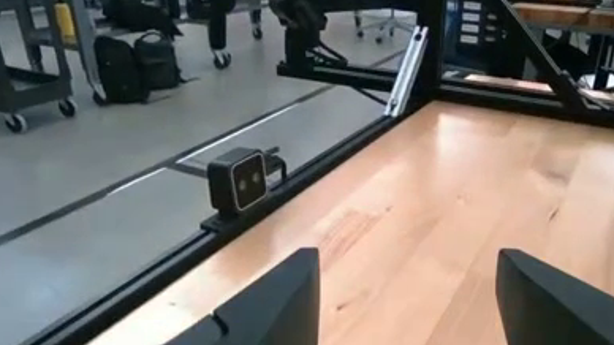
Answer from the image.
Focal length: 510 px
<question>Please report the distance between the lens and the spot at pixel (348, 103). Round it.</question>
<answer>Approx. 338 cm</answer>
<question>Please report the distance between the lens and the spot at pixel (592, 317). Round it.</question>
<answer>Approx. 7 cm</answer>
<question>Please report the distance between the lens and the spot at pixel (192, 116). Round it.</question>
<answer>Approx. 336 cm</answer>
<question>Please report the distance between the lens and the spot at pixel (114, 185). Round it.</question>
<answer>Approx. 249 cm</answer>
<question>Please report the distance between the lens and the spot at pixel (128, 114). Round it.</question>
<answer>Approx. 343 cm</answer>
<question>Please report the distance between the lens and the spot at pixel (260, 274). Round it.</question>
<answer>Approx. 39 cm</answer>
